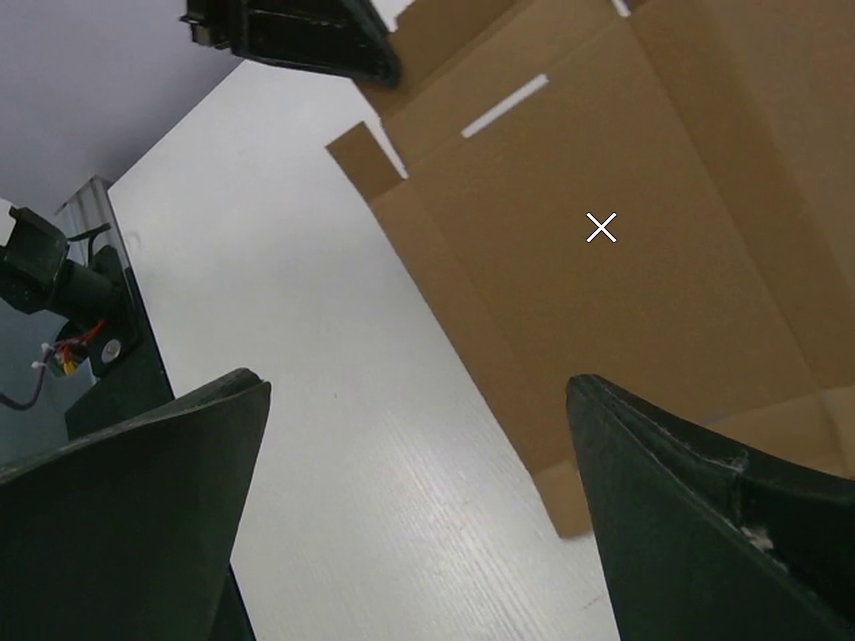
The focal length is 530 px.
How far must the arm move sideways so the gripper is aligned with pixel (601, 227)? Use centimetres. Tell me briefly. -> Relative to the jaws, the side-to-side position of pixel (601, 227) is 8.9 cm to the right.
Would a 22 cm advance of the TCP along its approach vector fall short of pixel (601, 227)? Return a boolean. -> false
